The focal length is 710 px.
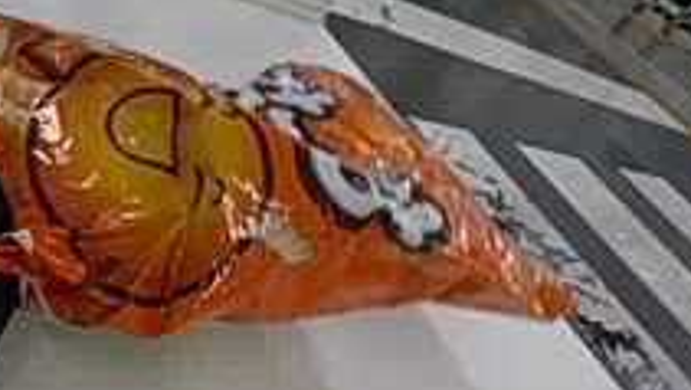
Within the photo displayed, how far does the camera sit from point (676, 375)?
2455 mm

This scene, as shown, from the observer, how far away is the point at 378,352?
1.078 ft

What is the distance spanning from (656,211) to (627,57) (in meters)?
3.194

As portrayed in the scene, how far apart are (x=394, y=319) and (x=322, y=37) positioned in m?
0.341

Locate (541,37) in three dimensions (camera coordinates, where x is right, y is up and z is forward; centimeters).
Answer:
(150.0, 122.0, 599.0)

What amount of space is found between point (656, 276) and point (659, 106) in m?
3.745

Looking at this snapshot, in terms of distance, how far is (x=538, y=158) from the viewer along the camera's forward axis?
3464mm

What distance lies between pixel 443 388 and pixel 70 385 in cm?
17.9

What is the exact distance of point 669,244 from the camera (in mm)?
3554

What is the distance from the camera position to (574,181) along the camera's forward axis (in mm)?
3488

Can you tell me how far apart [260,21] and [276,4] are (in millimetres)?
42

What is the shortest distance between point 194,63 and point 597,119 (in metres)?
4.605

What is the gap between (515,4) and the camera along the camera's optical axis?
651.8 centimetres

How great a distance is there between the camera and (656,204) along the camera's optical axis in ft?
13.003

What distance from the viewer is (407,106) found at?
302.5 centimetres

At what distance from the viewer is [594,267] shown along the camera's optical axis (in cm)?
279.5

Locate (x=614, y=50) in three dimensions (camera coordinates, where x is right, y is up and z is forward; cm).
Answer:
(229.2, 123.9, 673.6)

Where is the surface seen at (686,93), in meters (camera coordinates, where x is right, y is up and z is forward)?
(2.795, 0.828, 6.509)
